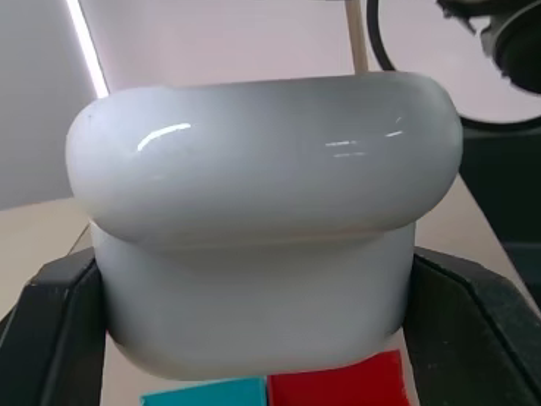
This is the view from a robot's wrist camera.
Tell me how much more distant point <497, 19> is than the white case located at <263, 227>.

About 191 millimetres

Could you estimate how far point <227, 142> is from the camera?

About 70 millimetres

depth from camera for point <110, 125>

About 70 millimetres

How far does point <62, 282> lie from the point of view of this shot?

About 78 millimetres

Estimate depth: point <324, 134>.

About 72 millimetres

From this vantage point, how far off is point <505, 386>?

About 68 millimetres

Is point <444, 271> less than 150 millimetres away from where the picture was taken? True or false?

True

